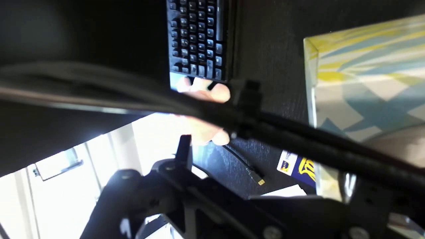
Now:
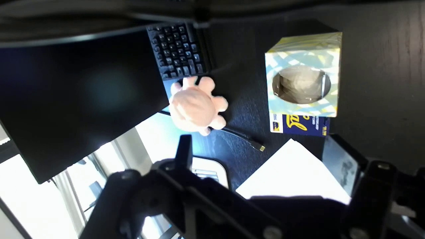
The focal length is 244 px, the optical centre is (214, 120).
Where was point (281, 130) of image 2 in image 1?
[289, 173]
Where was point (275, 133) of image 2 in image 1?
[281, 173]
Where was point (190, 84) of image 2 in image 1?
[201, 87]
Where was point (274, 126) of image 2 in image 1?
[283, 165]
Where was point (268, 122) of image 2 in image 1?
[277, 159]
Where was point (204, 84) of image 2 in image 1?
[217, 93]
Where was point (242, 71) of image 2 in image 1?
[267, 93]
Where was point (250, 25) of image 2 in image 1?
[297, 44]
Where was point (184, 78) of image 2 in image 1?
[197, 78]
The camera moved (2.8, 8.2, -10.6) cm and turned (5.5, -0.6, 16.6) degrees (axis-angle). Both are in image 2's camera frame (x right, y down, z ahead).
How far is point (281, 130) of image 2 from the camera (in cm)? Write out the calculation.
In image 1: (289, 173)
Lens distortion: small
Corrected for the turn = (289, 173) rotated by (-5.5, 0.6, -16.6) degrees = (309, 173)
Disparity in y = 173 - 130 = 43 px
Pixels from centre = 173 - 120 = 53 px
Depth = (focal length × move down - pixels from centre × move ahead) / disparity = (244 × 8.2 - 53 × (-10.6)) / 43 = (2000.8 - (-561.8)) / 43 = 2562.6 / 43 = 59.6 cm
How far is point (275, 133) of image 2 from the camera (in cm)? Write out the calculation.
In image 1: (281, 173)
Lens distortion: small
Corrected for the turn = (281, 173) rotated by (-5.5, 0.6, -16.6) degrees = (301, 175)
Disparity in y = 175 - 133 = 42 px
Pixels from centre = 175 - 120 = 55 px
Depth = (focal length × move down - pixels from centre × move ahead) / disparity = (244 × 8.2 - 55 × (-10.6)) / 42 = (2000.8 - (-583)) / 42 = 2583.8 / 42 = 61.5 cm
